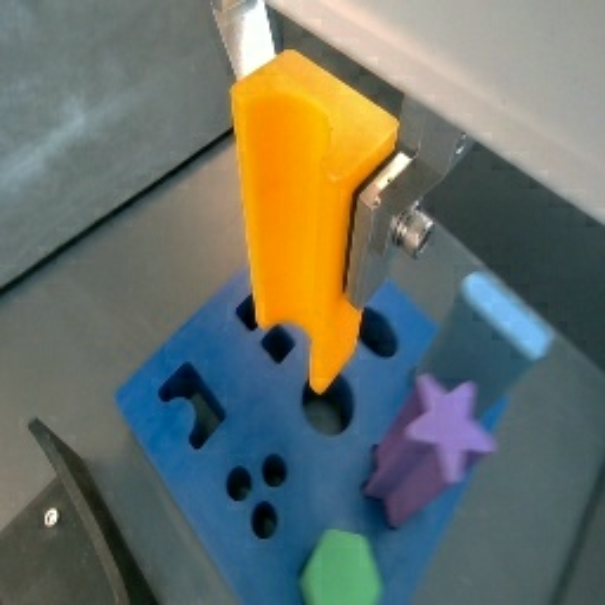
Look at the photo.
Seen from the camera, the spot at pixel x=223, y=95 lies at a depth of 481mm.
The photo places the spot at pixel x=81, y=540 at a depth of 281mm.
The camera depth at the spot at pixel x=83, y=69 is 398mm.
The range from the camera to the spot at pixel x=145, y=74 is 430mm.
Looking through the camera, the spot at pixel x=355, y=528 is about 258mm away.
